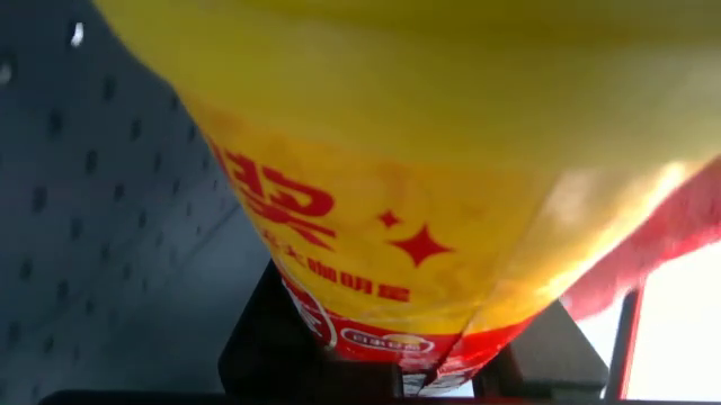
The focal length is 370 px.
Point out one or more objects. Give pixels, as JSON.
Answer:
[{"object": "chips can", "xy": [428, 225]}]

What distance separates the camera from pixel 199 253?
26.9 cm

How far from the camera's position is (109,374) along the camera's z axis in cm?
22.7

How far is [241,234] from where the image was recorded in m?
0.28

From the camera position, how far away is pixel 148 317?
0.24 metres

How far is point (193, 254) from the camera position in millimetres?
266
